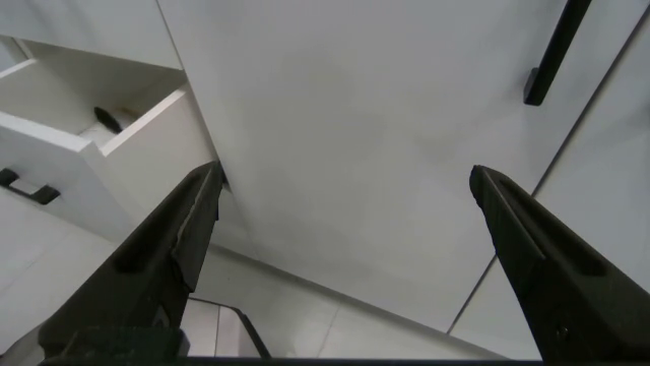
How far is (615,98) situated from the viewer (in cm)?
24.3

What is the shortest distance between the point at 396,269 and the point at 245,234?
29.9 cm

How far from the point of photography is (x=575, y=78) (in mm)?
242

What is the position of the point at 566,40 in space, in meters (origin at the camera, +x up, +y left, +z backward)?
(0.092, -0.157, -0.212)

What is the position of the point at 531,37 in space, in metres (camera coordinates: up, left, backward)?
(0.102, -0.146, -0.231)

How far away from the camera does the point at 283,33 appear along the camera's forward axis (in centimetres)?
29.7

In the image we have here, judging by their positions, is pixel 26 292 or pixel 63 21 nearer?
pixel 63 21

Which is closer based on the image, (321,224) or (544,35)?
(544,35)

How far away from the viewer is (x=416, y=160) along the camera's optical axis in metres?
0.347

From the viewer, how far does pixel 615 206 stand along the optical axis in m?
0.304

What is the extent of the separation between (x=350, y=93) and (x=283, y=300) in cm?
57.6

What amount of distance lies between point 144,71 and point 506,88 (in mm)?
680

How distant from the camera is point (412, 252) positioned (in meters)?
0.479

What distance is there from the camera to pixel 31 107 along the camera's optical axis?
1.677 ft

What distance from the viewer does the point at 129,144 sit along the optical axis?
37.9 centimetres

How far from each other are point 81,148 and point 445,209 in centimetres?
39.9

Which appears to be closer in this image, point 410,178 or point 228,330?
point 410,178
